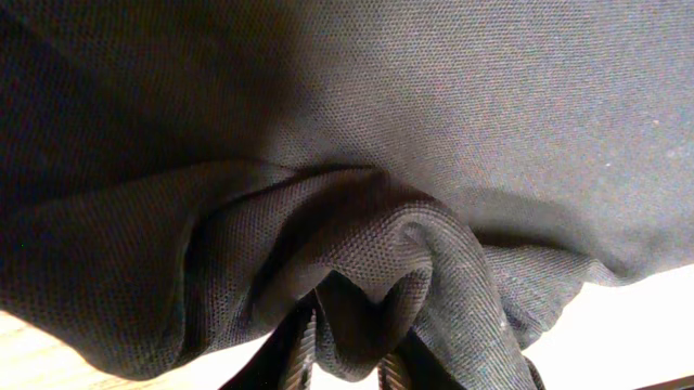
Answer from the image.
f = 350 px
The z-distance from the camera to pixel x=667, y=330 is 8in.
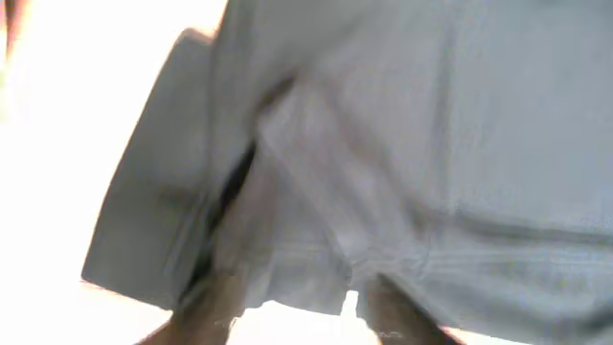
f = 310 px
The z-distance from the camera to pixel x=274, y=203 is 9in.
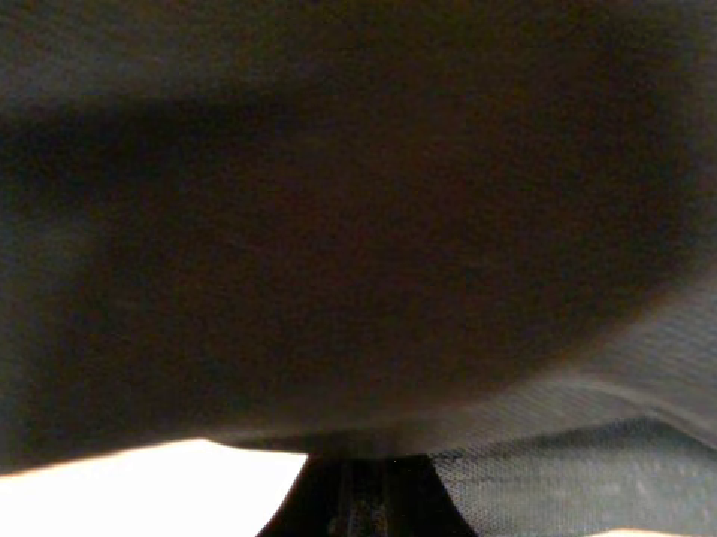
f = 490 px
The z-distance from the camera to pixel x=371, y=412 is 3in.
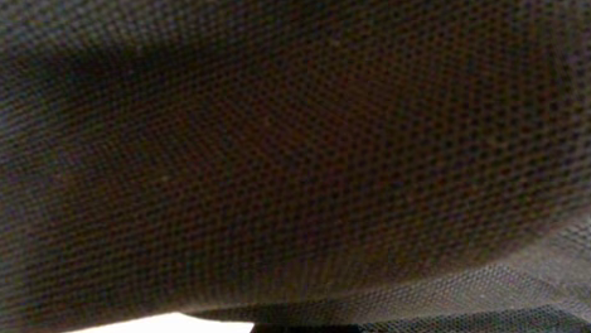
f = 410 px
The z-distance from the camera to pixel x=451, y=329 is 3in.
